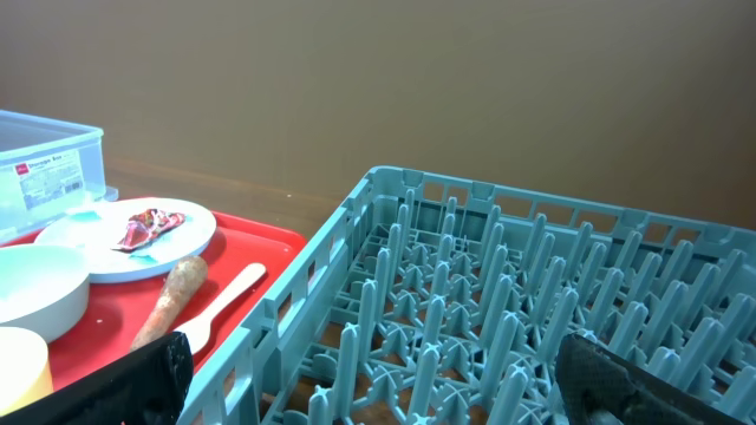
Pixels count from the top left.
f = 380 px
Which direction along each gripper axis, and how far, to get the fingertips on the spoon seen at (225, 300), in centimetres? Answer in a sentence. The TCP reaches the spoon seen at (225, 300) after a tool-frame translation of 14.9 centimetres to the left, 16.5 centimetres down and 23.4 centimetres forward.
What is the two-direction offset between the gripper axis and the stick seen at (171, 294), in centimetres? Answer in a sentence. The in-plane displacement from the gripper axis to the stick seen at (171, 294) amounts to 18.9 centimetres to the left and 14.6 centimetres down.
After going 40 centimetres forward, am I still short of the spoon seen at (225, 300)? No.
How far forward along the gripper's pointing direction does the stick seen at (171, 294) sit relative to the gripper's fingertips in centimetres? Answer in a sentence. Moving straight along its axis, the tool tip reaches the level of the stick seen at (171, 294) after 21.7 centimetres.
